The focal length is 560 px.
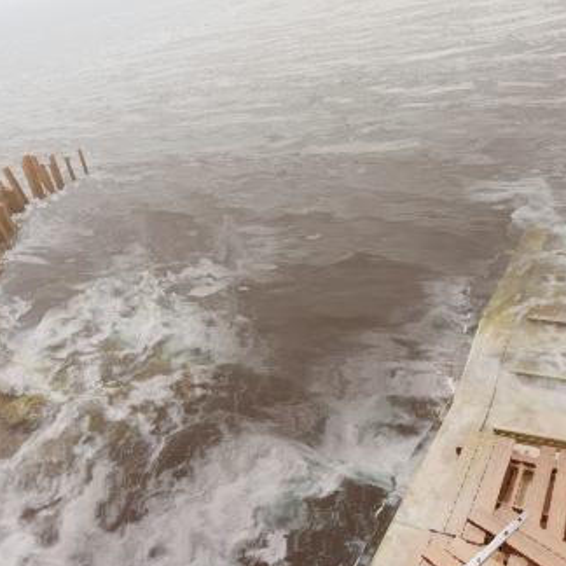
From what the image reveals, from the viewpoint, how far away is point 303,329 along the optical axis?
13746 millimetres

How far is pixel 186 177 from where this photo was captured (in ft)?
85.1

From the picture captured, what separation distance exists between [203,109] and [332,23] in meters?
23.2

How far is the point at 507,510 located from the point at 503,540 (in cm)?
53

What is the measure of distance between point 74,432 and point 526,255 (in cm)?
1075

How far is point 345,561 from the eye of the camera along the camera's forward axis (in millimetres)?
7944

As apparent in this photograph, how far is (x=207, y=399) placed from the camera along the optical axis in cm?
1146

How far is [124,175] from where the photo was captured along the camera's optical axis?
28.2 meters

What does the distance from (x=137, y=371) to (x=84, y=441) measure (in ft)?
6.87

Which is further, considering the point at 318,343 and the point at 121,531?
the point at 318,343

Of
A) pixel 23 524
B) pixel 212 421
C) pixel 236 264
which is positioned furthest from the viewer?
pixel 236 264

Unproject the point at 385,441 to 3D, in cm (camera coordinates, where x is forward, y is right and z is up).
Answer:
(988, 185, -290)

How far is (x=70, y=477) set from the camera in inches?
401

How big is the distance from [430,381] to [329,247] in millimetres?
7317

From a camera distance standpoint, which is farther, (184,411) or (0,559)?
(184,411)

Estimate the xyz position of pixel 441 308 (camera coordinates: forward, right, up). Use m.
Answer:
(13.39, 3.74, -0.67)

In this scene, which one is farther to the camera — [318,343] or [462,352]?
[318,343]

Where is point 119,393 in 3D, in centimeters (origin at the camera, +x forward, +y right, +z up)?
(1213, -364, -250)

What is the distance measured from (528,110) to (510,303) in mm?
15094

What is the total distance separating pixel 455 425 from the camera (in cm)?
870

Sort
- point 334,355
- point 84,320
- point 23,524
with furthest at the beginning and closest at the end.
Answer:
1. point 84,320
2. point 334,355
3. point 23,524

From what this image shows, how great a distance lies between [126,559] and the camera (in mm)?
8579

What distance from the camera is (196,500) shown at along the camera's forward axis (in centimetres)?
941
